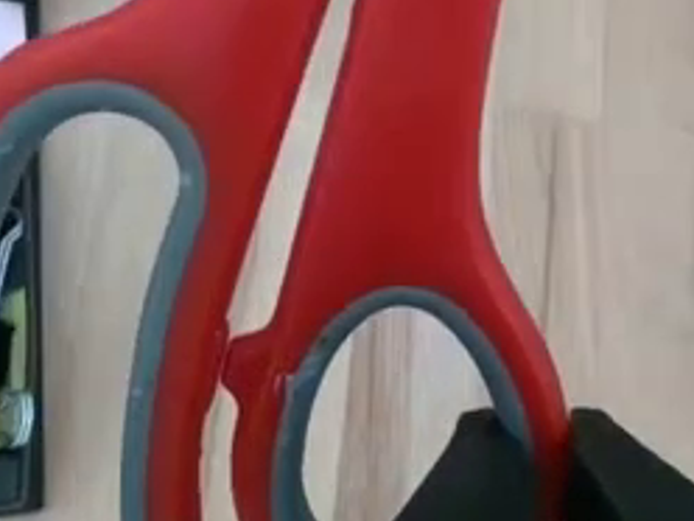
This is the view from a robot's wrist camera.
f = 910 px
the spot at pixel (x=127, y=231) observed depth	0.325 m
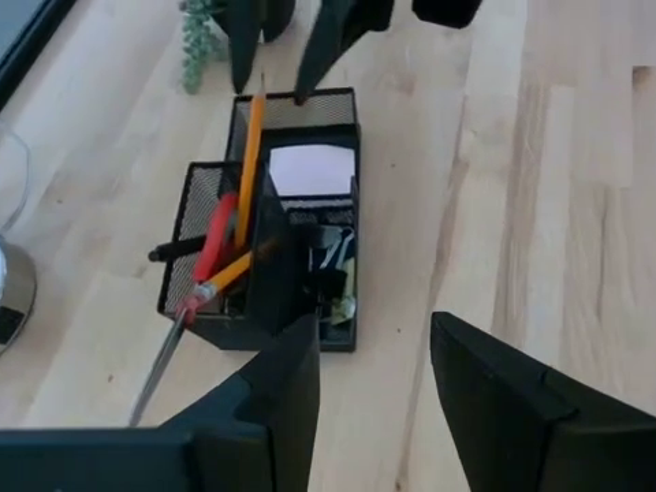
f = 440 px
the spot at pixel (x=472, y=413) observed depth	0.081 m
